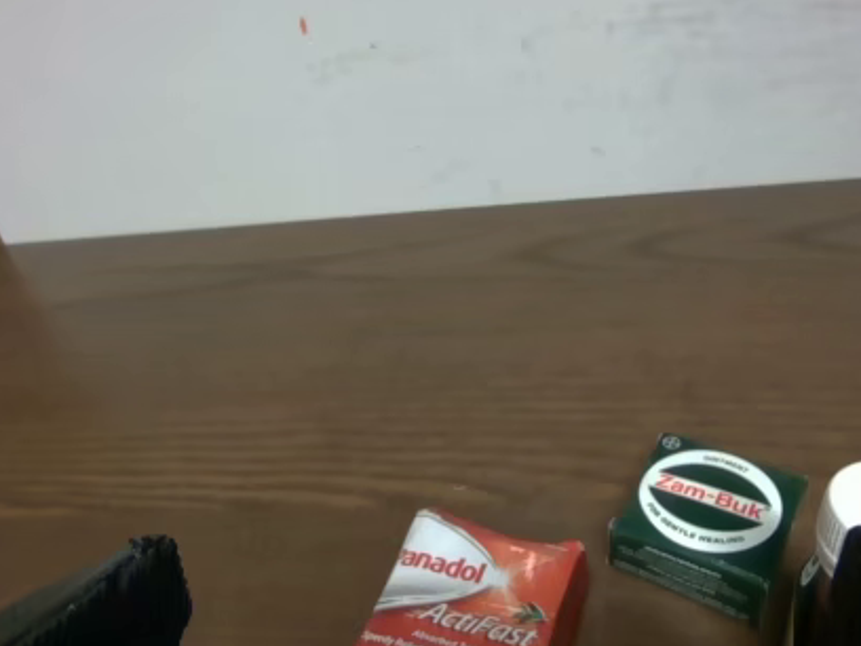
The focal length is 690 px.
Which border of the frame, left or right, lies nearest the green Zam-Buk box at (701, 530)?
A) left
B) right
B) right
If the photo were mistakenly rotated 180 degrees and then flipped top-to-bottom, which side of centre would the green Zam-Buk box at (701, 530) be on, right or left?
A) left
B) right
A) left
